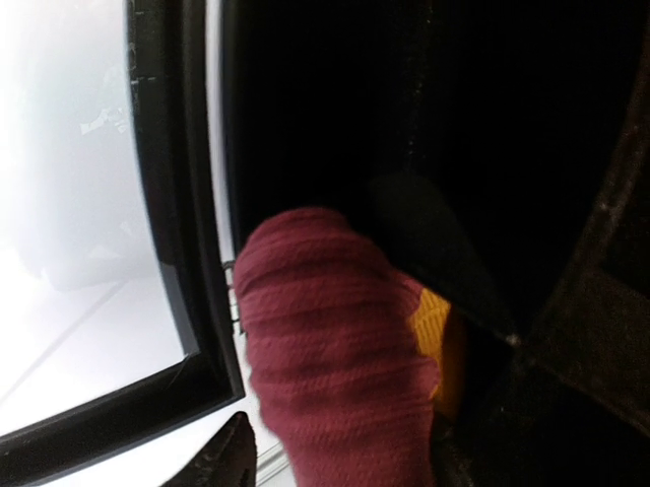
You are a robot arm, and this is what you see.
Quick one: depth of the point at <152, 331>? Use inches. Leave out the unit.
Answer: 4.7
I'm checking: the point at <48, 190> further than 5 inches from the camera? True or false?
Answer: False.
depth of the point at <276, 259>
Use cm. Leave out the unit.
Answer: 8.4
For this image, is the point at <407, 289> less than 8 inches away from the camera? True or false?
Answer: True.
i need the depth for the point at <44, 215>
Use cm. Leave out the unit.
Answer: 8.0
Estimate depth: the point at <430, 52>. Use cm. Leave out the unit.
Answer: 10.2
